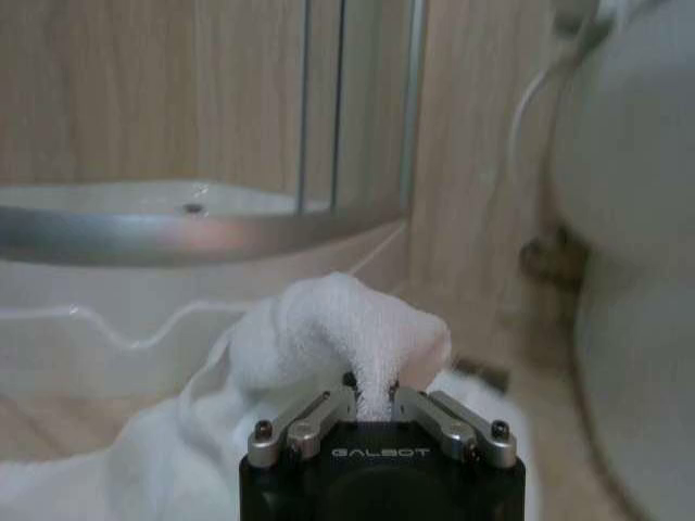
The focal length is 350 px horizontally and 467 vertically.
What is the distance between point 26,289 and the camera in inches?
13.30

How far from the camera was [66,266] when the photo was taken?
34.1cm

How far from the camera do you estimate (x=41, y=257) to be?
339mm

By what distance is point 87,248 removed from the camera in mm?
343

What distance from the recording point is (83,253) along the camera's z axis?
13.49 inches
